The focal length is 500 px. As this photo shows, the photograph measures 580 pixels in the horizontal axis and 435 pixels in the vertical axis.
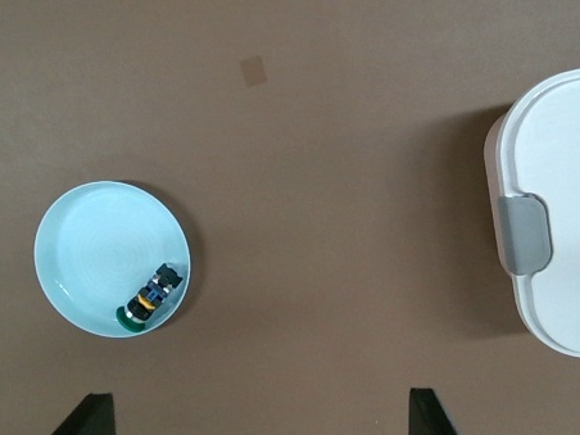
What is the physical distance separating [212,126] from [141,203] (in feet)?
0.40

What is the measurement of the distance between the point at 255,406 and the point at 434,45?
462 millimetres

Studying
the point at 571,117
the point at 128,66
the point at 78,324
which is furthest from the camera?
the point at 78,324

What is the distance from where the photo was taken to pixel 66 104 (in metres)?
0.56

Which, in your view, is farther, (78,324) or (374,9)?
(78,324)

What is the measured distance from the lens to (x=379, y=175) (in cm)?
54.6

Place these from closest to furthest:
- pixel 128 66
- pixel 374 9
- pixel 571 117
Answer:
pixel 571 117, pixel 374 9, pixel 128 66

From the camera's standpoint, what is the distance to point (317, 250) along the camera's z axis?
22.32 inches

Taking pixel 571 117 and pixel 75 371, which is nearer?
pixel 571 117

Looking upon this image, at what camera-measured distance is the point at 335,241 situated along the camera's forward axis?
56.3cm

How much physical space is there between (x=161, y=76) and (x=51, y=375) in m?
0.39

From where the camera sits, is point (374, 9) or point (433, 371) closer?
point (374, 9)

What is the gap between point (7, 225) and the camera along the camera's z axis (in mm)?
596

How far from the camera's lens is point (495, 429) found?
0.58m

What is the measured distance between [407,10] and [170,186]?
1.056 feet

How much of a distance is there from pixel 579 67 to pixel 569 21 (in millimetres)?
48

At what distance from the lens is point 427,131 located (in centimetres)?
53.4

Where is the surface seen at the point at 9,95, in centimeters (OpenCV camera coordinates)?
(-32.2, -14.0, 57.0)

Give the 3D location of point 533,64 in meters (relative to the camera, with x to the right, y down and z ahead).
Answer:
(0.255, -0.160, 0.512)

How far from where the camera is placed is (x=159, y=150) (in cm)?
56.4

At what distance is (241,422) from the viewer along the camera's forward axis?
61.2 cm

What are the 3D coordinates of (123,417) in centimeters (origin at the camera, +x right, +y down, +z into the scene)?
(-20.8, 25.1, 62.5)

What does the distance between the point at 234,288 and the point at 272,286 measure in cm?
4.5
